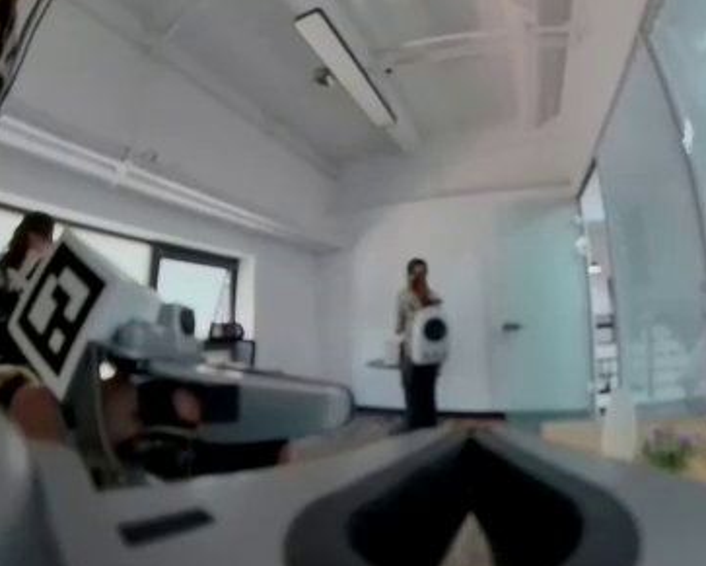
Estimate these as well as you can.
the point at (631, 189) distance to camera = 1.02 m.
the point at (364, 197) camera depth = 3.73 m.
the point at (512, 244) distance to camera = 2.60 m.
